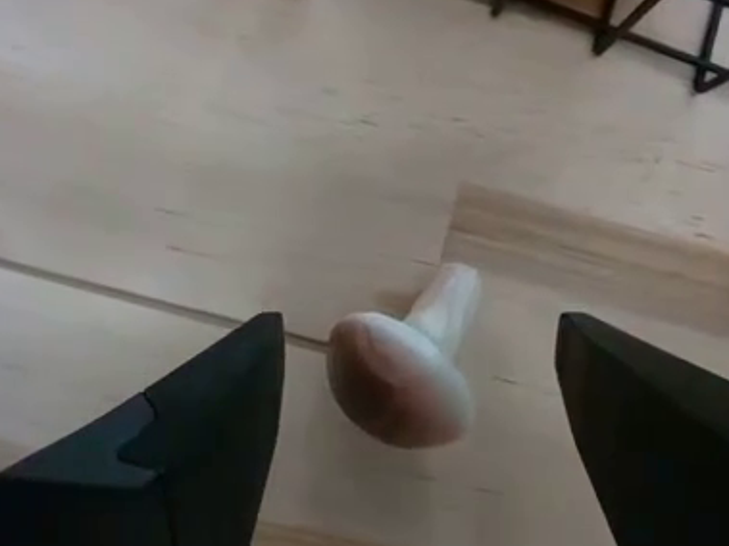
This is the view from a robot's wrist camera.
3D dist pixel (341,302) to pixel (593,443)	0.059 m.
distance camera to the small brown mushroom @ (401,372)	0.107 m.
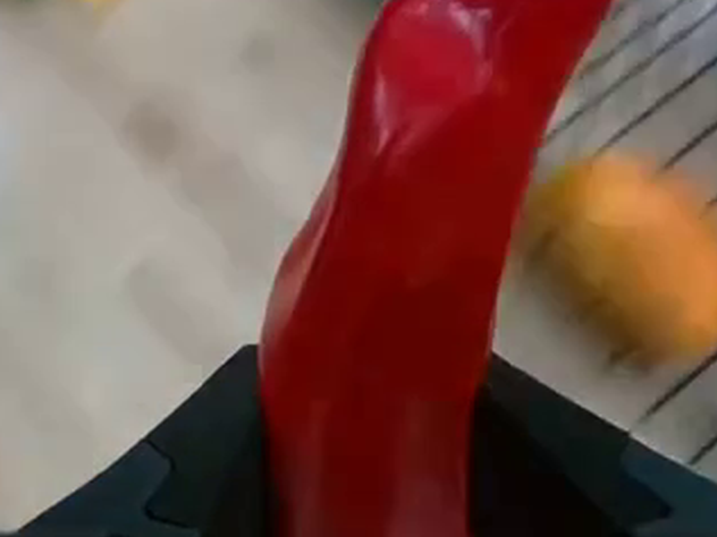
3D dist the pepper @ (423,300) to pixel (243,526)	0.031 m.
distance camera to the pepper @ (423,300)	0.085 m.
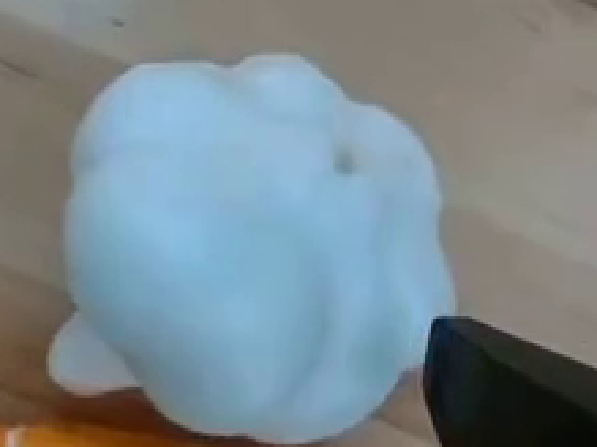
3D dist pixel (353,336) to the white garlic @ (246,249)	0.018 m.
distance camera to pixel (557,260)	0.173 m.
